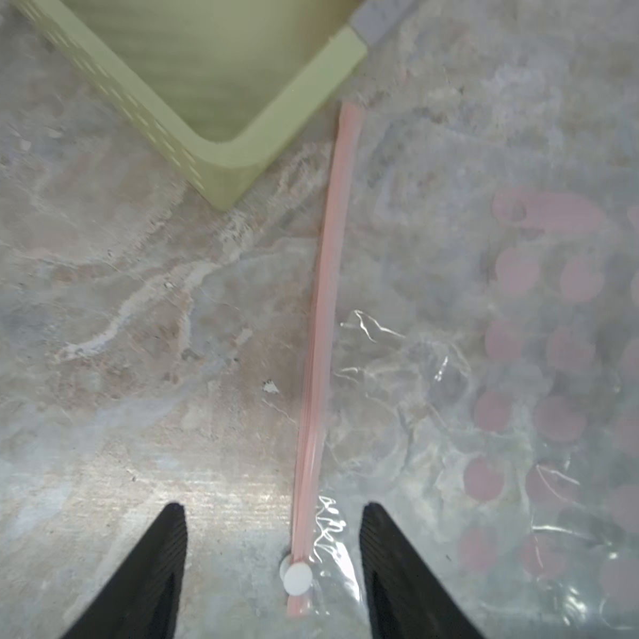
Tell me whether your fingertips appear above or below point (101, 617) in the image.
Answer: The fingertips appear above point (101, 617) in the image.
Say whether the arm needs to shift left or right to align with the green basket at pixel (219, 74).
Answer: Aligning the TCP with the green basket requires a shift to the left.
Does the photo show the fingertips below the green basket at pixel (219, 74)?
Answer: Yes.
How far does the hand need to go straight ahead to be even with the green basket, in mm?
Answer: In the pointing direction, the distance still to close between the jaws and the green basket is 180 millimetres.
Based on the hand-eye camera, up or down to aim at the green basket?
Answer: In image space, the end effector points at the green basket after moving up.
